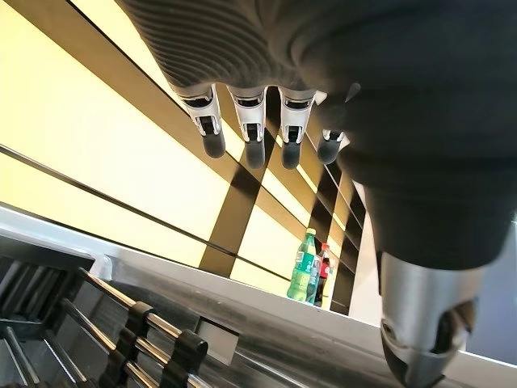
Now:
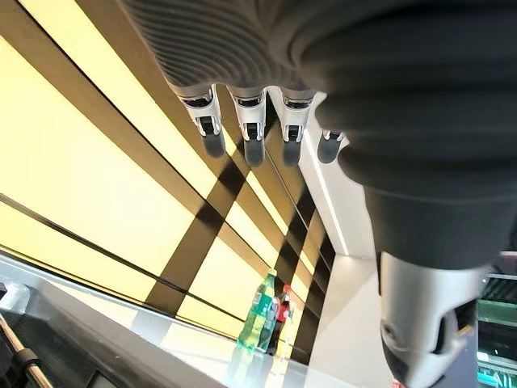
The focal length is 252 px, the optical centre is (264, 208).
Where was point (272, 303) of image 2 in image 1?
[314, 260]
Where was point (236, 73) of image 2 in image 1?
on the gripper
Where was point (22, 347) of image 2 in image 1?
[134, 302]
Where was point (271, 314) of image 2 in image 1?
[314, 271]
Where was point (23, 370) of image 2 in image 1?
[143, 319]
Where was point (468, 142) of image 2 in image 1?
on the gripper
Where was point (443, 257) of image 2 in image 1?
on the gripper
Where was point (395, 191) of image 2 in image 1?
on the gripper
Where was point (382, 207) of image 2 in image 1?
on the gripper
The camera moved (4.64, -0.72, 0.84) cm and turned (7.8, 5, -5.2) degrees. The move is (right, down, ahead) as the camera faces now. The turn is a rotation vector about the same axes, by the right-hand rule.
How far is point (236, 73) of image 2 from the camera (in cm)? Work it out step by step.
Match in image 1: it moves with the camera, so can't triangulate
Depth ≈ 8.5 cm
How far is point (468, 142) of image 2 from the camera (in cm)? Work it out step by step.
Match in image 1: it moves with the camera, so can't triangulate
Depth ≈ 5.1 cm
